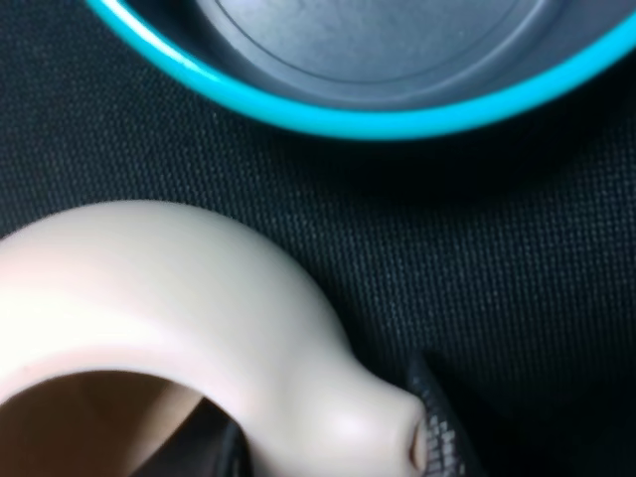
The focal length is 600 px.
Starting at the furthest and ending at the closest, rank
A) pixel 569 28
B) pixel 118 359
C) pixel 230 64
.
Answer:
pixel 230 64 > pixel 569 28 > pixel 118 359

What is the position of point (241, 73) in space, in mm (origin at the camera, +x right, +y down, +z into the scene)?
(-19, -41, 150)

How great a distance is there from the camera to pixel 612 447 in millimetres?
163

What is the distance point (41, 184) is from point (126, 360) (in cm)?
9.0

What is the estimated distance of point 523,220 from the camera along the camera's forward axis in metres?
0.155

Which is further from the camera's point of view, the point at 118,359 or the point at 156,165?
the point at 156,165

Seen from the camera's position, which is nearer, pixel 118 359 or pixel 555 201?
pixel 118 359

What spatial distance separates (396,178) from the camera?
0.156 metres

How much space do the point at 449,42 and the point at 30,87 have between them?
10.7 cm

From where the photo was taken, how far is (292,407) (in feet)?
0.296

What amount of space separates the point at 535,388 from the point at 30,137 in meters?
0.148

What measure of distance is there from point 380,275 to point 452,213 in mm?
25

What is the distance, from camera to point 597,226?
0.508 feet

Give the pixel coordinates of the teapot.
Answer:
(179, 289)

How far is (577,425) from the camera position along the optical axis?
163 millimetres

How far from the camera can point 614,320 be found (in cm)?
15.8

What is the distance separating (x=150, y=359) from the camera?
0.294 feet

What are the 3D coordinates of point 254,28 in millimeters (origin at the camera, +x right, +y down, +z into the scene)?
(-16, -53, 153)
